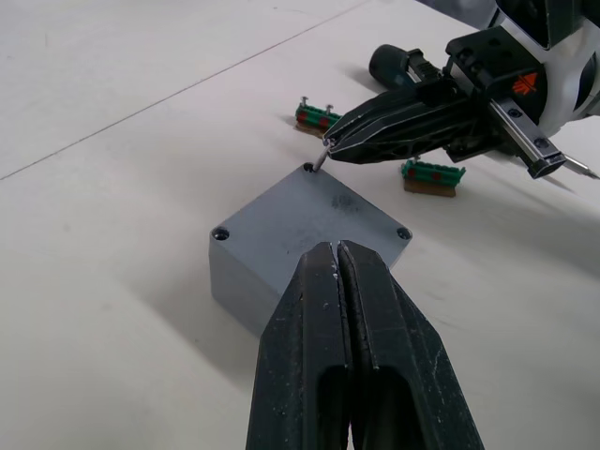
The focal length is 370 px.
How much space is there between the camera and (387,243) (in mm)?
172

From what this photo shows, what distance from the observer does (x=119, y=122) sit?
29.0cm

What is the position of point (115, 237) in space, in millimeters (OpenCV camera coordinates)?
(-110, 9, 219)

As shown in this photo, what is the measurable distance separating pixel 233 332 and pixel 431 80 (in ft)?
0.550

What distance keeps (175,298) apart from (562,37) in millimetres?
226

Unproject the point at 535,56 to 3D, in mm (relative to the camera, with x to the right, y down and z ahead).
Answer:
(116, -82, 181)

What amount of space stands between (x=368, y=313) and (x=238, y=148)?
24.7 centimetres

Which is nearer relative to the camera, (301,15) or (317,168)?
(317,168)

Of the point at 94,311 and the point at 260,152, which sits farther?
the point at 260,152

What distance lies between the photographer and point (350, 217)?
18.1cm

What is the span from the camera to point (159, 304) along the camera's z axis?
7.71 inches

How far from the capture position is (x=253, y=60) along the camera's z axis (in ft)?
1.272

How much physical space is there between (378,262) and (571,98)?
0.175m

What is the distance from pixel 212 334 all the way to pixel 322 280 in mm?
136

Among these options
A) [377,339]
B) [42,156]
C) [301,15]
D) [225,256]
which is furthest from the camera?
[301,15]

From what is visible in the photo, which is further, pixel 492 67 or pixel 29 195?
pixel 29 195

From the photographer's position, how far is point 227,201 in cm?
25.4

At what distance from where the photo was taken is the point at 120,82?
0.323 meters

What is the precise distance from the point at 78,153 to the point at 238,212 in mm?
156

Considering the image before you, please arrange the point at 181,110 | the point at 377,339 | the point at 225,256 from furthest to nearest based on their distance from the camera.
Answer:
1. the point at 181,110
2. the point at 225,256
3. the point at 377,339

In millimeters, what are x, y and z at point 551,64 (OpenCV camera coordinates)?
(123, -77, 179)

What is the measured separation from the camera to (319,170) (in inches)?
7.97

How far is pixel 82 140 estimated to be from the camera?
10.67 inches
